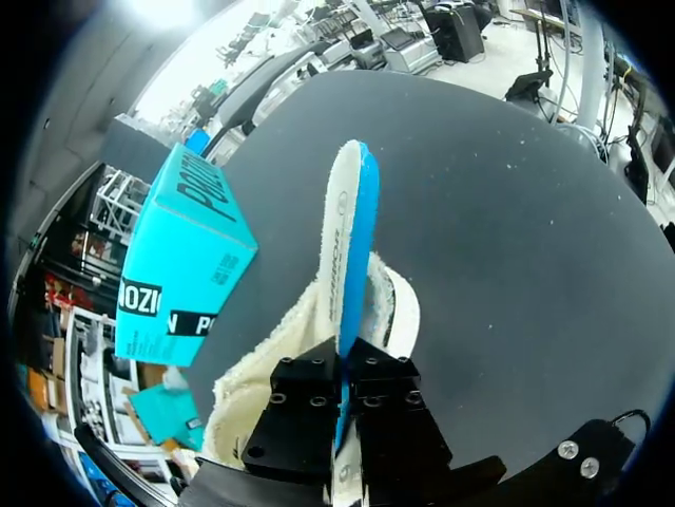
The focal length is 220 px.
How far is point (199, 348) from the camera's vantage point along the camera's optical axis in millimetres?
300

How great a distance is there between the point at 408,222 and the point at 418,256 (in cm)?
3.3

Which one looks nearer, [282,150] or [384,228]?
[384,228]

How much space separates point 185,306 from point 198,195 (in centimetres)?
15.3

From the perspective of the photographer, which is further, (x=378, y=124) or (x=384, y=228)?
(x=378, y=124)

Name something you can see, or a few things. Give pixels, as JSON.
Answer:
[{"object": "shoe", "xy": [265, 392]}, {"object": "insole", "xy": [348, 233]}]

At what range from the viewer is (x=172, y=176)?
0.218 metres

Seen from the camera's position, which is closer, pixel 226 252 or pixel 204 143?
pixel 226 252

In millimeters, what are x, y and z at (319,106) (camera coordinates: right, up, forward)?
(-49, 293, 349)

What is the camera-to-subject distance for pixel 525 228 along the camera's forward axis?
0.131 m

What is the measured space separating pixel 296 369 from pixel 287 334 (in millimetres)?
42

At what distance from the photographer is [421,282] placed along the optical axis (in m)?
0.165

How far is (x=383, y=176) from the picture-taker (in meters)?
0.216

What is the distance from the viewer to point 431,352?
144mm

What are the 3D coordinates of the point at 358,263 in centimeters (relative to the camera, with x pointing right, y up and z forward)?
(0.6, -0.1, 9.2)

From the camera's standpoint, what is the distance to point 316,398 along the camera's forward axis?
0.070 metres

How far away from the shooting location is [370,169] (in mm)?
85

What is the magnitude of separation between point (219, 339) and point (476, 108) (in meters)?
0.458
